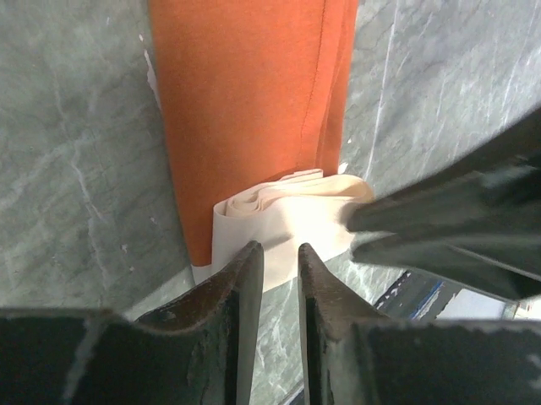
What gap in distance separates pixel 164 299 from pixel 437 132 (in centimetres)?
22.2

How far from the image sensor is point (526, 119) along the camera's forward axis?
0.407ft

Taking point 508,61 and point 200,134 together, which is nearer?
point 200,134

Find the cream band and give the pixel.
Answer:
[292,221]

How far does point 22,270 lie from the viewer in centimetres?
11.2

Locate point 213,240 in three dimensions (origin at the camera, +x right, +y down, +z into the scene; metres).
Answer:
(-0.022, 0.015, 0.144)

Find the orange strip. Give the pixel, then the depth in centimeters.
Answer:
(258,101), 13.9 centimeters

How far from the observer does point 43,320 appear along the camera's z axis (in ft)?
0.115

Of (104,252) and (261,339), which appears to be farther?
(261,339)

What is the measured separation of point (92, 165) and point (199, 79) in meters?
0.043

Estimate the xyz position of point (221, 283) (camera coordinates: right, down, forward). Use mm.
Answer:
(-13, 22, 98)

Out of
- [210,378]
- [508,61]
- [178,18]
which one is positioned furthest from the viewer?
[508,61]

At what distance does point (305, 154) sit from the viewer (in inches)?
6.42

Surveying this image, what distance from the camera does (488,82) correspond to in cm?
29.9

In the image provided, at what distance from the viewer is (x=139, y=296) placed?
0.464 feet

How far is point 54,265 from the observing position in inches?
4.63

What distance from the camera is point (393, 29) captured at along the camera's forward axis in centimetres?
19.2

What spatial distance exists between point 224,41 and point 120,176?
0.057 meters

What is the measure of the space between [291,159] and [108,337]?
0.130 meters
